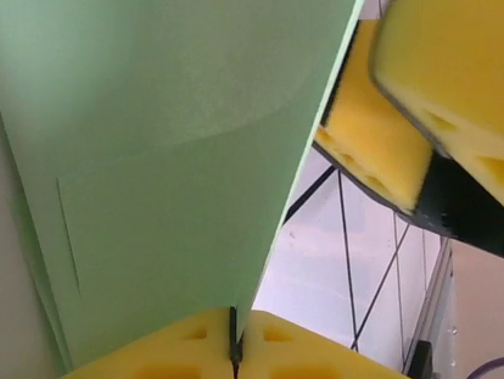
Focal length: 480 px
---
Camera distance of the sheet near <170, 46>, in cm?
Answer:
The distance from the camera to the sheet near <170, 46> is 7.5cm.
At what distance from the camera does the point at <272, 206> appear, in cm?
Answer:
The camera sees the point at <272, 206> at a depth of 8.1cm.
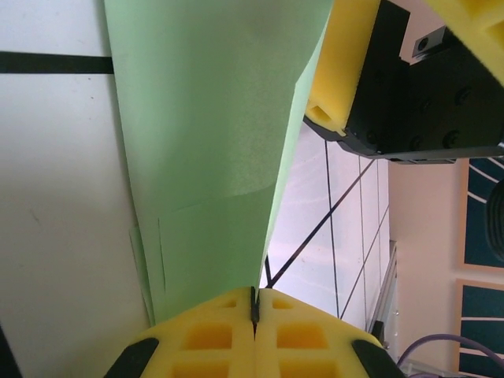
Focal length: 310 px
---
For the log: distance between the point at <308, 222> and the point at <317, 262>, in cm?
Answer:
The distance of the point at <308, 222> from the point at <317, 262> is about 3.5cm.
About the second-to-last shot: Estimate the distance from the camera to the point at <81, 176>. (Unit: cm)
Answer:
The point at <81, 176> appears at a camera distance of 8.5cm.
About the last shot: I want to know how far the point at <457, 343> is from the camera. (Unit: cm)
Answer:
The point at <457, 343> lies at roughly 59.5cm from the camera.
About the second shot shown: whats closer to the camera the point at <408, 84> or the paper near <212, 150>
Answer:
In the depth comparison of the point at <408, 84> and the paper near <212, 150>, the closer one is the paper near <212, 150>.
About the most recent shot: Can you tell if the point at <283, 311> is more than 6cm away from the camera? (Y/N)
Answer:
Y
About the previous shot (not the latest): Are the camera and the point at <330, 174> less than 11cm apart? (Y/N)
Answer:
N
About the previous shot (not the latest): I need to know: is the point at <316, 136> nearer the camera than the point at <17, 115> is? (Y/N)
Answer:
N
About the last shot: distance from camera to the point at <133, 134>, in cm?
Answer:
Along the camera's viewing axis, the point at <133, 134> is 7.9cm out.
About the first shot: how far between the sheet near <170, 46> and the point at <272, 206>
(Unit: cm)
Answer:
The distance of the sheet near <170, 46> from the point at <272, 206> is about 3.1cm.
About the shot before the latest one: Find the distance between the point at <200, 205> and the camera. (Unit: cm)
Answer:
The depth at the point at <200, 205> is 8.5cm.
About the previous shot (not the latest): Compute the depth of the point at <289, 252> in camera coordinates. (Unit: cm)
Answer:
The distance from the camera to the point at <289, 252> is 18.5cm.
